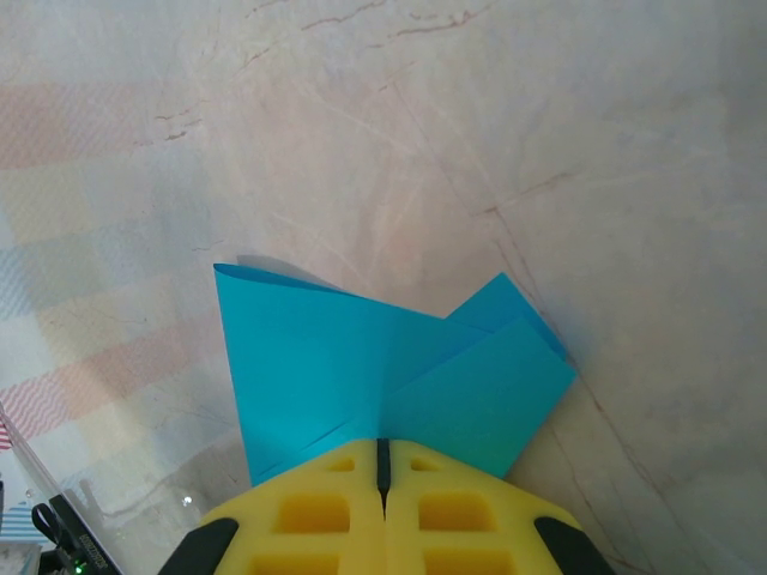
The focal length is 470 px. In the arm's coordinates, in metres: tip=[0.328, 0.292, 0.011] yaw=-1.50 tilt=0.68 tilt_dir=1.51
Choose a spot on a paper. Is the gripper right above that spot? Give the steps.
Paper: pixel (322, 359)
Spot straight below the gripper: (392, 459)
Error right in the image ≈ -0.017 m
Error up in the image ≈ 0.017 m
Image right, in the arm's axes = (cos(yaw), sin(yaw)) = (cos(-1.50), sin(-1.50)) = (0.071, -0.997)
Image up, in the arm's axes = (-sin(yaw), cos(yaw)) = (0.997, 0.071)
Move = error right × image right + error up × image up = -0.017 × (0.071, -0.997) + 0.017 × (0.997, 0.071) = (0.016, 0.018) m
Target = tip + move = (0.328, 0.292) + (0.016, 0.018) = (0.344, 0.310) m
Distance to move = √(0.016² + 0.018²) = 0.024 m
Lined up (within 0.02 m)? 0.024 ≥ 0.02, so no
